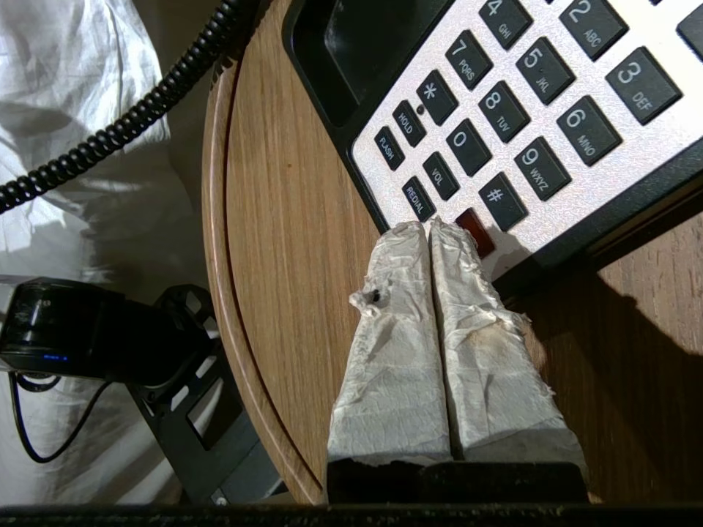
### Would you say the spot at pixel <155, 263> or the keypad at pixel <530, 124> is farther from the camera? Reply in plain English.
the spot at pixel <155, 263>

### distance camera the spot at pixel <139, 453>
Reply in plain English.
Somewhere near 29.5 in.

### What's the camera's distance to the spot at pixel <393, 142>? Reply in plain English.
Approximately 6.4 in.

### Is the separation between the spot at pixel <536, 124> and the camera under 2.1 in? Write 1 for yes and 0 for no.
0

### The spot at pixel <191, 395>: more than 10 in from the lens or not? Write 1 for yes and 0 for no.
1

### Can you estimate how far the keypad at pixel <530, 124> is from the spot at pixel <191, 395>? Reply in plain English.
About 19.2 in, straight-line.

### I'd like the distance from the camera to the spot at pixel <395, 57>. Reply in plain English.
6.2 in.

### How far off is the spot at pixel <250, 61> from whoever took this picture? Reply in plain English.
It's about 11.0 in away.

